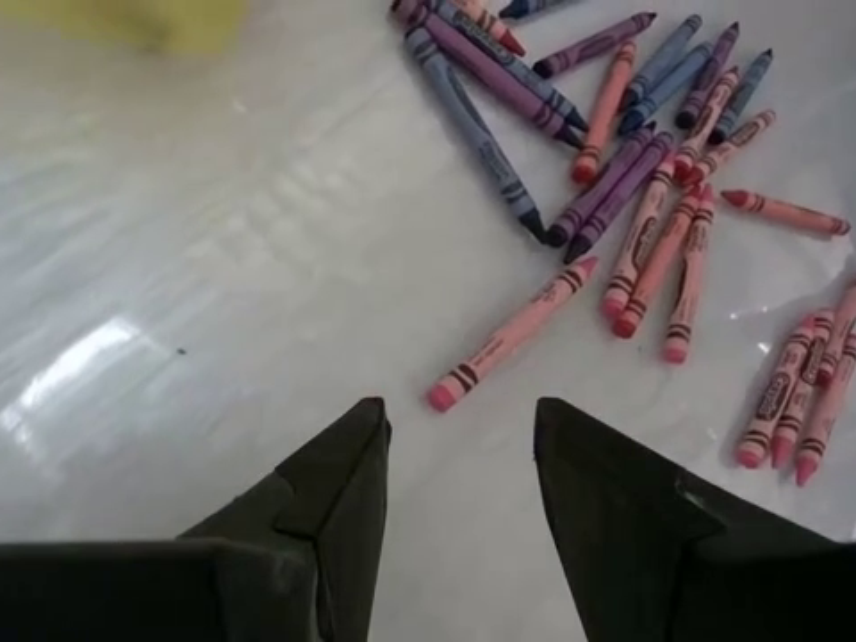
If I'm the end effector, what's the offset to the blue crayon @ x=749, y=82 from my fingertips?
right: 0.171 m; up: 0.074 m; forward: 0.234 m
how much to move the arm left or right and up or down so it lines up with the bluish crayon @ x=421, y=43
left: 0.005 m; up: 0.082 m
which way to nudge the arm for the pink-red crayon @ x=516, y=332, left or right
right
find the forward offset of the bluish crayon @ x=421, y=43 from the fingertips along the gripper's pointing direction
0.141 m
